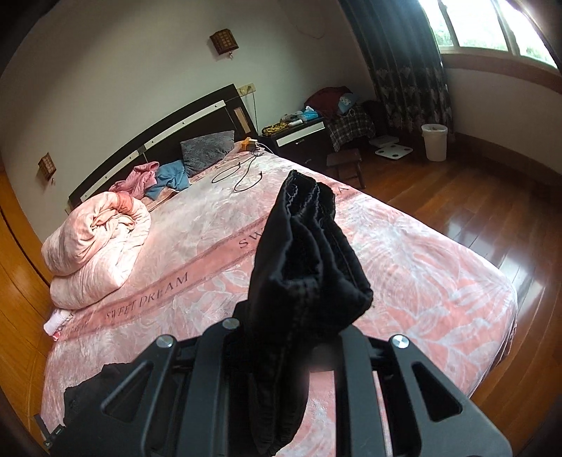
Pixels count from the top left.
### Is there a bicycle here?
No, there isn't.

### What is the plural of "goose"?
The plural of "goose" is "geese".

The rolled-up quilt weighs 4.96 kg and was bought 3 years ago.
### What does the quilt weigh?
The quilt weighs 4.96 kg.

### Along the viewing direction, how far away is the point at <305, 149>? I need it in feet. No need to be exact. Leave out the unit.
6

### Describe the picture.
A gripper holds up a dark piece of cloth over a pink patterned bed in a bedroom with a wooden floor and a window.

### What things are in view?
There is a bed, a rolled-up quilt, a grey pillow, dark cloth, a nightstand, a stool, a white bin, a curtain and wall lamps.

